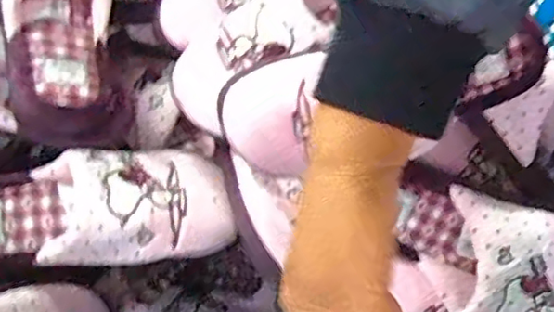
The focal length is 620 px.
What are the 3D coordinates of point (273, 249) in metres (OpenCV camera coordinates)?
(-0.003, 0.076, 0.511)

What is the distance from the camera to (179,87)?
0.526 metres

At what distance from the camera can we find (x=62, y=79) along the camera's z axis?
487 mm

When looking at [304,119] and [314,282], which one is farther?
[304,119]

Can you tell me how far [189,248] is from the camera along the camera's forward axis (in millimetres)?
496

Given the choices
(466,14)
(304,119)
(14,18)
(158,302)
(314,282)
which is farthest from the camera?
(158,302)

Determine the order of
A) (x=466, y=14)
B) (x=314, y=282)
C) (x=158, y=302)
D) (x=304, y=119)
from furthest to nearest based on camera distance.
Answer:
(x=158, y=302), (x=304, y=119), (x=314, y=282), (x=466, y=14)

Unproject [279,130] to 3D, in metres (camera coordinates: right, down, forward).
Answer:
(0.002, -0.019, 0.446)

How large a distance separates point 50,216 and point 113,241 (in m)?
0.065

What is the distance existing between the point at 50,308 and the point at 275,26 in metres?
0.275

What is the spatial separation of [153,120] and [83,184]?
3.90 inches

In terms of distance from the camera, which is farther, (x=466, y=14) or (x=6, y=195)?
(x=6, y=195)

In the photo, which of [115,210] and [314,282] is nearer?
[314,282]

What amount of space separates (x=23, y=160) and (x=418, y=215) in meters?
0.342

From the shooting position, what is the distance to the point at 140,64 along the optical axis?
619 mm

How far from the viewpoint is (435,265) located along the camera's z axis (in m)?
0.500

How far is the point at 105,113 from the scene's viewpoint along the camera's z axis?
1.627 feet

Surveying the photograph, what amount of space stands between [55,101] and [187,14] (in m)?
0.143

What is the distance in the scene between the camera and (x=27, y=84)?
0.474 m

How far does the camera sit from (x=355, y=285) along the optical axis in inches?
12.31

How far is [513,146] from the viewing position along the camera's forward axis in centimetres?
49.6

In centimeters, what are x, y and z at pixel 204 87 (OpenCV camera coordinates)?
(-6.1, -5.8, 52.3)

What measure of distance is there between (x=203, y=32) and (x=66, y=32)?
11.3 cm
